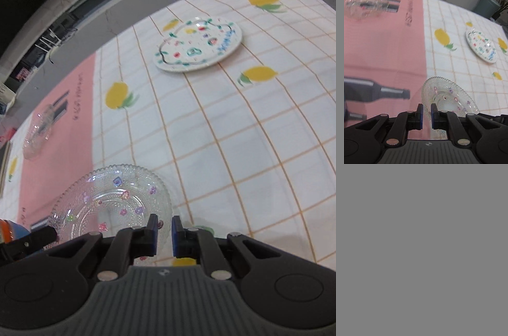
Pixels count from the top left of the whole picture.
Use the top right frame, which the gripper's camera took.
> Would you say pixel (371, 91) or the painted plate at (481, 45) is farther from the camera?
The painted plate at (481, 45) is more distant.
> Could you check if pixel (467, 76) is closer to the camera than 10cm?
No.
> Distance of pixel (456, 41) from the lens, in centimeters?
Looks like 34.6cm.
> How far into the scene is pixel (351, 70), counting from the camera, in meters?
Close to 0.202m.
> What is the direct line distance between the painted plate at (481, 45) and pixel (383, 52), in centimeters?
Roughly 32.7cm in a straight line.
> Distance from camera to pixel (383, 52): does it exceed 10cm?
Yes.
